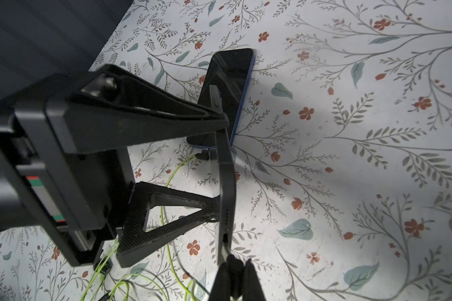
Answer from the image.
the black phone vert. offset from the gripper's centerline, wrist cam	up by 8.8 centimetres
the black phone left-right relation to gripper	left
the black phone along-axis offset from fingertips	24.5 centimetres
